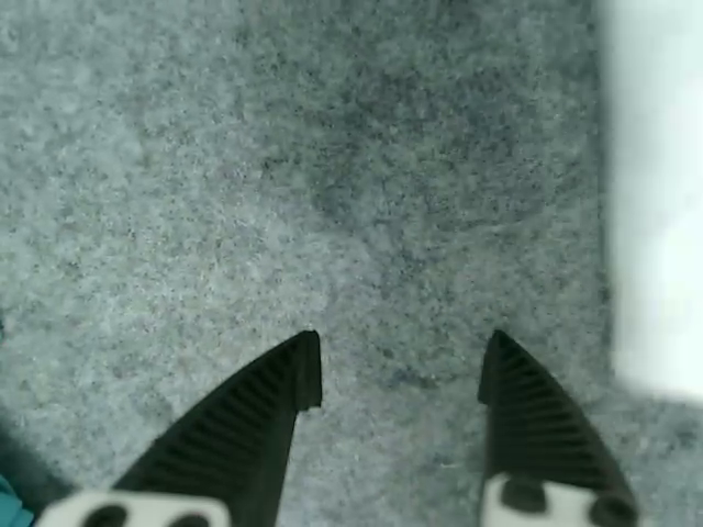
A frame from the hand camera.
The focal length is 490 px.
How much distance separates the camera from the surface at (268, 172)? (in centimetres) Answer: 14.6
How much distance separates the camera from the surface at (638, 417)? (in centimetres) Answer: 17.7
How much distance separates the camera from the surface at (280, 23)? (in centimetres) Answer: 13.2
